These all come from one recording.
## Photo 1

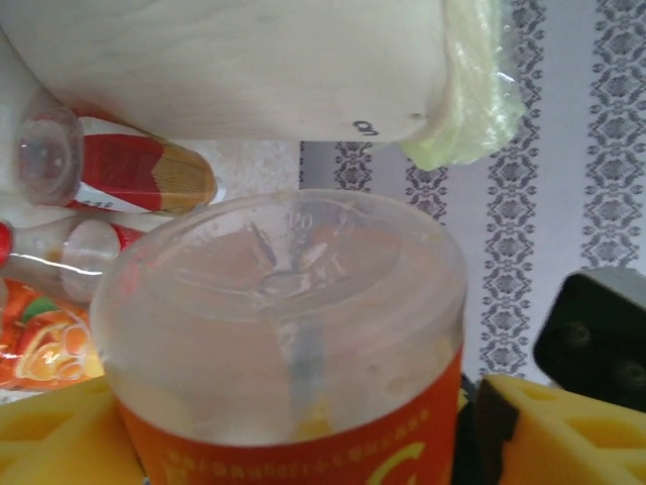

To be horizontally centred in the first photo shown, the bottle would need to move right.
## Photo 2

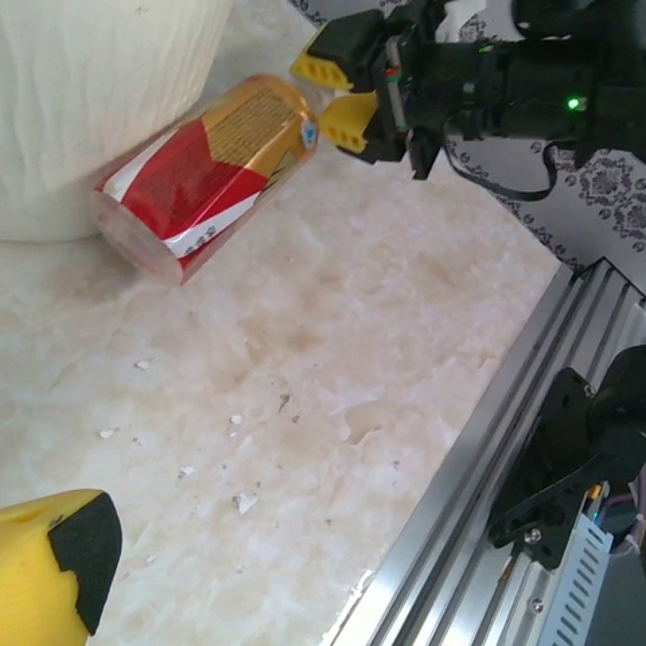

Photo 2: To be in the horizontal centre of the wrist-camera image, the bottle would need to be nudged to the right.
